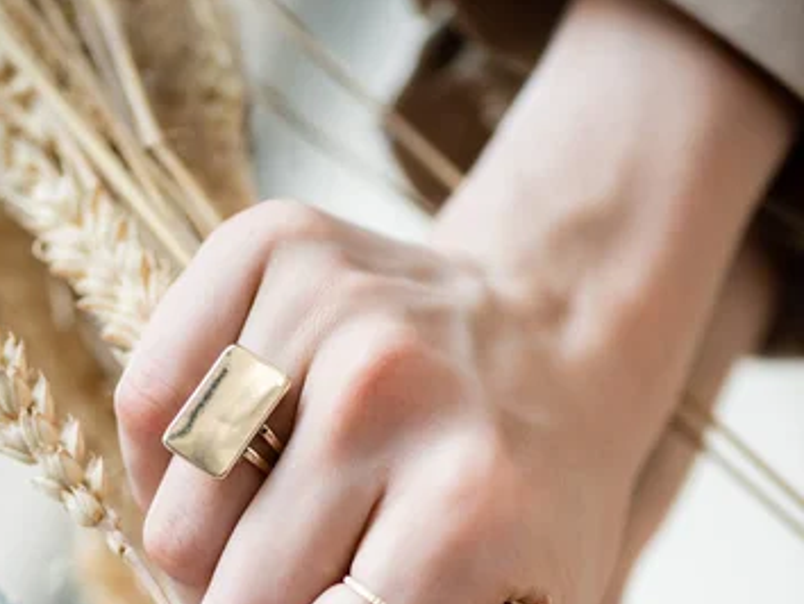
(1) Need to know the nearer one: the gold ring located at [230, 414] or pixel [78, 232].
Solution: gold ring located at [230, 414]
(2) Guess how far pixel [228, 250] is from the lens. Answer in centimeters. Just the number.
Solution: 29.4
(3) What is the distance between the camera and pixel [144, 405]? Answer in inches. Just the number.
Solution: 11.3
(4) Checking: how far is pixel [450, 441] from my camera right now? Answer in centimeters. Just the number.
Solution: 28.2
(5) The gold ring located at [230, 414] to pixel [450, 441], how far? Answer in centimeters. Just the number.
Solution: 3.5
